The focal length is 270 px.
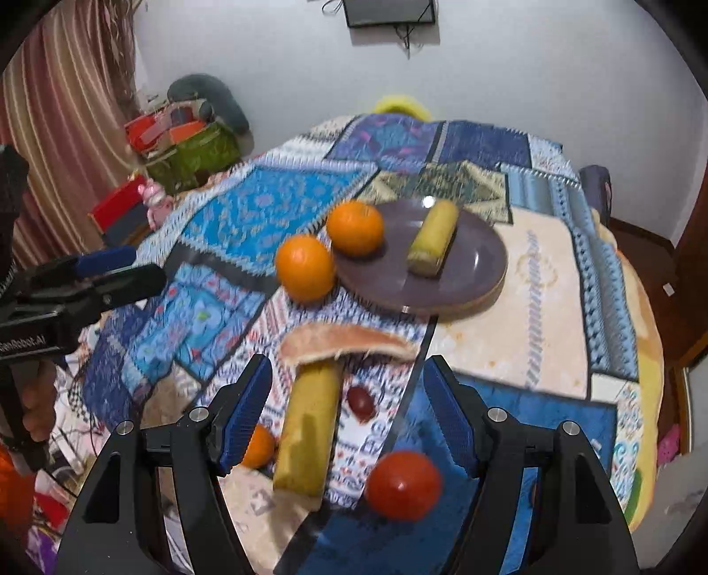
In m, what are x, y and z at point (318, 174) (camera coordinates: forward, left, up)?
(0.472, 0.050, 0.218)

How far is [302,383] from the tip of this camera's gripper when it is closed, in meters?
0.07

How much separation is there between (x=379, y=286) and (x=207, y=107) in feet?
5.20

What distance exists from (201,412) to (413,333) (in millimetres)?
195

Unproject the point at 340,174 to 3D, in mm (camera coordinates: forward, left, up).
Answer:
(458, 10, 211)

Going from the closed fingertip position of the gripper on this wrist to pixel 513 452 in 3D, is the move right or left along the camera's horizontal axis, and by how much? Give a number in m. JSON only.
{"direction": "right", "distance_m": 0.045}

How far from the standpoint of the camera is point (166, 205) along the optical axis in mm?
808

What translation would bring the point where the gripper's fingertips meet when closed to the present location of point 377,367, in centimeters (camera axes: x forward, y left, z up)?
(9.0, -2.5, -2.4)

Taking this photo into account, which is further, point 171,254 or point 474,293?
point 171,254

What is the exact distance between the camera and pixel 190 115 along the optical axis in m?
1.12

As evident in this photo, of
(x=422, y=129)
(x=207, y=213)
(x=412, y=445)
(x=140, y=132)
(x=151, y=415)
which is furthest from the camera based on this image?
(x=140, y=132)

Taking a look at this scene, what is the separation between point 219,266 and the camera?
32.9 centimetres

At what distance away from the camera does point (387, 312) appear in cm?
25.5

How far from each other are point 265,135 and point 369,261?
152.4cm

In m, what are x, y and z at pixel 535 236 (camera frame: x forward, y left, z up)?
(0.287, -0.244, 0.073)

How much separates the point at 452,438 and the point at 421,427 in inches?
4.54

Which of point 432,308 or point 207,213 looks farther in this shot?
point 207,213

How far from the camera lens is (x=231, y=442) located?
0.06 metres

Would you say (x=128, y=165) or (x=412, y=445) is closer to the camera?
(x=412, y=445)

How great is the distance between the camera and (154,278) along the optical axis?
12.0 centimetres

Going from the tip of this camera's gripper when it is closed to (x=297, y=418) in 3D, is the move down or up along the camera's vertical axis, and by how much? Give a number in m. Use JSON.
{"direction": "down", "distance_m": 0.047}

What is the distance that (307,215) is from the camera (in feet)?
1.19

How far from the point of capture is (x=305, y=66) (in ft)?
3.37

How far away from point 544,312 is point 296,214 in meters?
0.34

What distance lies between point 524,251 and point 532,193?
0.19 meters

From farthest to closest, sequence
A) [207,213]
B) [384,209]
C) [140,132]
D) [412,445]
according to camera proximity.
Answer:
[140,132] > [207,213] > [384,209] > [412,445]

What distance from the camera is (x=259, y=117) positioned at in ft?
4.31
